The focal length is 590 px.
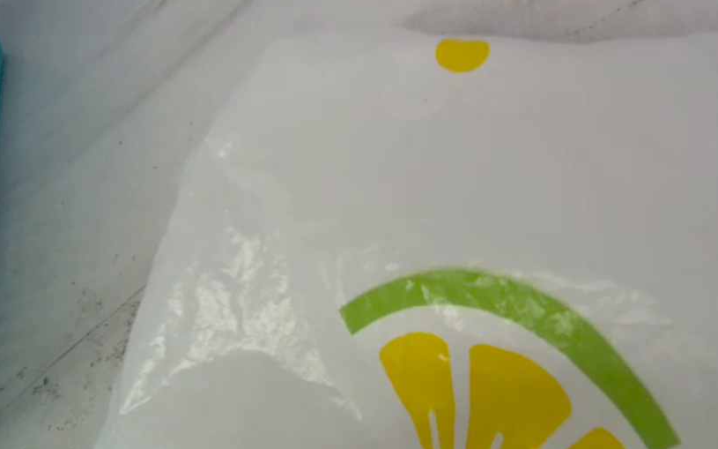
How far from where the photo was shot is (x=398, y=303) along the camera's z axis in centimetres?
12.8

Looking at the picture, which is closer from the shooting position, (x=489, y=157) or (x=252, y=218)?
(x=489, y=157)

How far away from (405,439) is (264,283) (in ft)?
0.158

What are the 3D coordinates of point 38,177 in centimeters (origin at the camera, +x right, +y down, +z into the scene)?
(-16.2, -1.9, 33.4)

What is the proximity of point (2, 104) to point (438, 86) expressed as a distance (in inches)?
12.95

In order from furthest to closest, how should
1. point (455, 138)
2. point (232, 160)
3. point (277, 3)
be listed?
point (277, 3) > point (232, 160) > point (455, 138)

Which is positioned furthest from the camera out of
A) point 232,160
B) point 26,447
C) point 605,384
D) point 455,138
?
point 26,447

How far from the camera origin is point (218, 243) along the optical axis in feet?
0.496

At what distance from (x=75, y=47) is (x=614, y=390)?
1.173ft

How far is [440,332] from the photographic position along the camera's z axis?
123 millimetres

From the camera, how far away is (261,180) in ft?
0.484

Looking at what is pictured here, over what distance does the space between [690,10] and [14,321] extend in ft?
1.028

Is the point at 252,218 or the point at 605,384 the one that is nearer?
the point at 605,384

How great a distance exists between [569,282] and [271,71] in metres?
0.086

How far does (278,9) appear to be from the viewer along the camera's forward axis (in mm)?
315

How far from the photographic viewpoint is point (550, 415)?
111mm

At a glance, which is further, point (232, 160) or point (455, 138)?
point (232, 160)

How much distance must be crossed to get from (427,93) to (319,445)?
0.078 meters

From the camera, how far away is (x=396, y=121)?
13.7 cm

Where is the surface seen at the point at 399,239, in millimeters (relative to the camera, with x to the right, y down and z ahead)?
(10, 4, 130)

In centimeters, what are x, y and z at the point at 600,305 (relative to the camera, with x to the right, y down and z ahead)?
(4.8, 1.5, 11.1)

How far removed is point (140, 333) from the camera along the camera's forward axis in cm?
15.9

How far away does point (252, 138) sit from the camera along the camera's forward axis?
0.151 m
